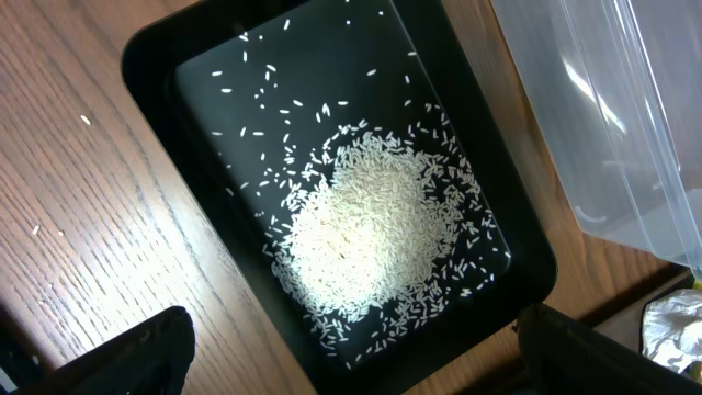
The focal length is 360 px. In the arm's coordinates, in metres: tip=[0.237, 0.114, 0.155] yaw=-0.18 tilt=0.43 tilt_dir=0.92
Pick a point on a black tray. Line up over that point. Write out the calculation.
Black tray: at (187, 114)
Going straight down, the gripper lands at: (305, 228)
Offset right in the image ≈ -0.077 m
Offset up in the image ≈ 0.075 m
Image right, in the arm's axes = (cos(yaw), sin(yaw)) = (cos(-0.18), sin(-0.18)) = (0.984, -0.179)
Image up, in the arm's axes = (-sin(yaw), cos(yaw)) = (0.179, 0.984)
Move = offset right * image right + offset up * image up = -0.077 * (0.984, -0.179) + 0.075 * (0.179, 0.984) = (-0.062, 0.088) m
New position = tip + move = (0.237, 0.114) + (-0.062, 0.088) = (0.175, 0.202) m
Length of the move = sqrt((-0.062)^2 + 0.088^2) = 0.108 m
Lined up to begin with (within 0.02 m)? 0.108 >= 0.02, so no
